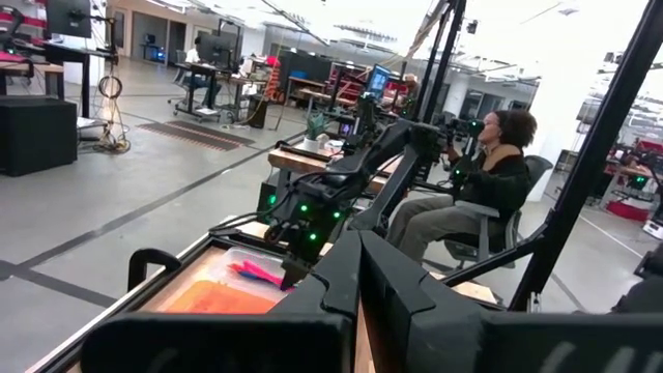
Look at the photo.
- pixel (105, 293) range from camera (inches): 72.7
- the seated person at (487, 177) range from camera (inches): 69.0
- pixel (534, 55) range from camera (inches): 189.1
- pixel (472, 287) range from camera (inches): 35.7
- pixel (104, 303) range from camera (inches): 70.1
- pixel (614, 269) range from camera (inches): 144.1
